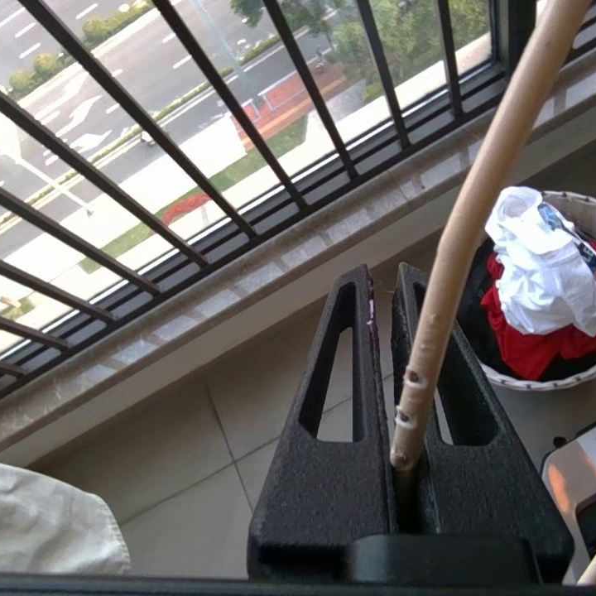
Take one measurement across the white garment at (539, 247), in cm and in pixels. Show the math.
Physical span ≈ 26.2 cm
Endpoints: (522, 187), (562, 327)
Span in pixels = sqrt((562 - 522)^2 + (327 - 187)^2) = 146 px
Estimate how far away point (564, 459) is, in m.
0.95
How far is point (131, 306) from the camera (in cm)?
123.3
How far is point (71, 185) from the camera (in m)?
0.93
